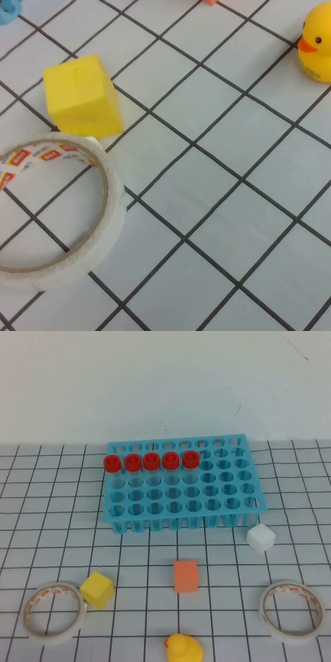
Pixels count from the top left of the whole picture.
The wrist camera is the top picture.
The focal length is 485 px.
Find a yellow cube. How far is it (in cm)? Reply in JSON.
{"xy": [81, 96], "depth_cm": 27.3}
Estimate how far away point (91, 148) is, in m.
0.277
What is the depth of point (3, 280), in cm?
24.5
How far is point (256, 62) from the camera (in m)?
0.312
